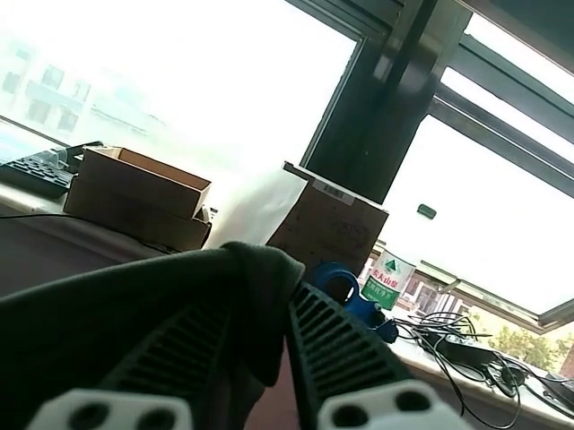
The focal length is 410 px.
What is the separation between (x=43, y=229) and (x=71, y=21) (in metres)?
0.455

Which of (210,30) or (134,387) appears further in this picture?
(210,30)

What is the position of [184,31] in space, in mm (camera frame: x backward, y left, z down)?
(-774, 185, -336)

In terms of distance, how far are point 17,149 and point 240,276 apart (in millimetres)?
645

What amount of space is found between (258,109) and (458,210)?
443 millimetres

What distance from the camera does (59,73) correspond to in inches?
30.88

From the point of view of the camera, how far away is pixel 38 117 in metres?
0.797

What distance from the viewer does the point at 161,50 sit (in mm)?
785

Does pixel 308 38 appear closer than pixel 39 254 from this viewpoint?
No

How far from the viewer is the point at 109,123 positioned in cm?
81.4

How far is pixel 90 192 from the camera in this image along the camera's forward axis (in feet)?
1.758

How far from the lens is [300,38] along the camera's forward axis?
77.7 cm

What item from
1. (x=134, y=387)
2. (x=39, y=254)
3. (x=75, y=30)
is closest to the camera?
(x=134, y=387)

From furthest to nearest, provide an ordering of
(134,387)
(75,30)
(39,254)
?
(75,30)
(39,254)
(134,387)

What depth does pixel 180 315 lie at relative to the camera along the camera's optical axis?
0.332 feet

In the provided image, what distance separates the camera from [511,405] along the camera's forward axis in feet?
1.961

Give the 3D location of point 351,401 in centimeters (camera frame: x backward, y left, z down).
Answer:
(-7.6, -1.3, 3.6)

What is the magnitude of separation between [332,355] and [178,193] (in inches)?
19.56

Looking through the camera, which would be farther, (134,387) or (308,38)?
(308,38)

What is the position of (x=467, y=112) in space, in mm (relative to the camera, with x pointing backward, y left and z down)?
(-762, -345, -181)

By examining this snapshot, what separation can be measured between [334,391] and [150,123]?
0.814 metres

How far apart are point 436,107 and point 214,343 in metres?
0.756

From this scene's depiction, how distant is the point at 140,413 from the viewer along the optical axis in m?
0.071
